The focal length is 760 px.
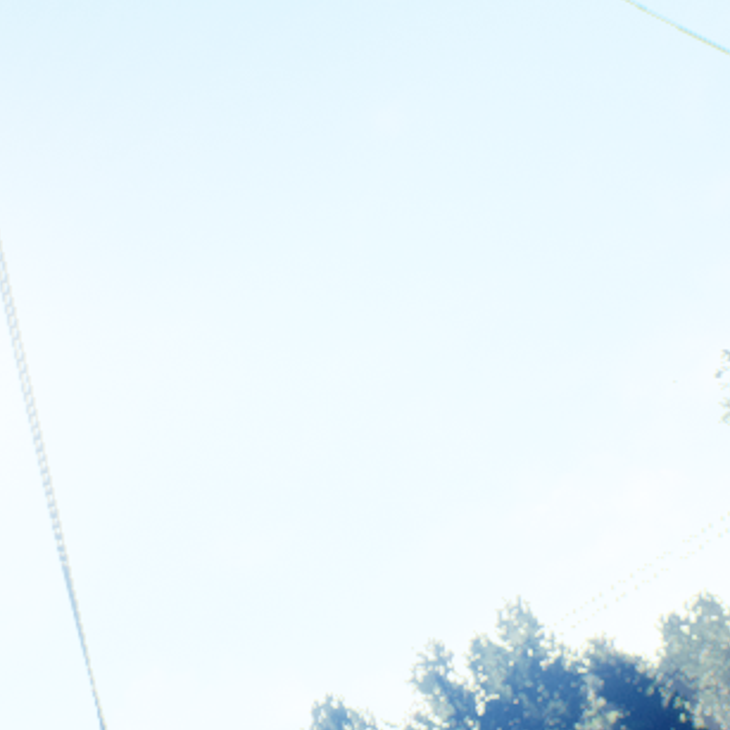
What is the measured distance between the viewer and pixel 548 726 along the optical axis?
39212 mm

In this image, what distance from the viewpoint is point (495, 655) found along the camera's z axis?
40.8 metres

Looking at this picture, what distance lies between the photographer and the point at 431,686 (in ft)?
134

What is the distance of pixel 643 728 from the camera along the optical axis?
3808 centimetres

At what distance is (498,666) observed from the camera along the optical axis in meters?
40.4
